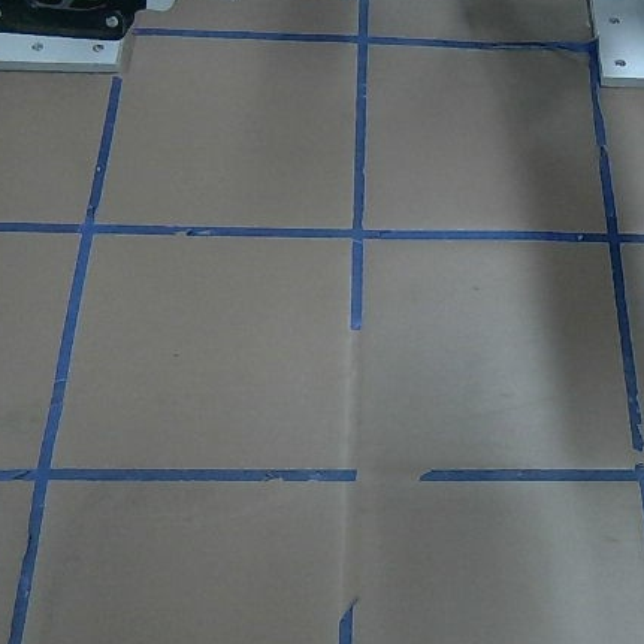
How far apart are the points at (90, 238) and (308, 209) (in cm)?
20.0
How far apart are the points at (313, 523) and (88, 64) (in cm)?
53.8
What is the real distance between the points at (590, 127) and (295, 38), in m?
0.322
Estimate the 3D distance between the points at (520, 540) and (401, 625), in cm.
11.6
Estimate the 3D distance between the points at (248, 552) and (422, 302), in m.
0.269
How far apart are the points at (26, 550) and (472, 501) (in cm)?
35.1
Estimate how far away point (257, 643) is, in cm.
78.5
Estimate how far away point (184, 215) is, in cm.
97.2
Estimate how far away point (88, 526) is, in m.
0.824
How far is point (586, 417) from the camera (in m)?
0.885
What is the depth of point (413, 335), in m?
0.922
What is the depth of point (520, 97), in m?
1.057
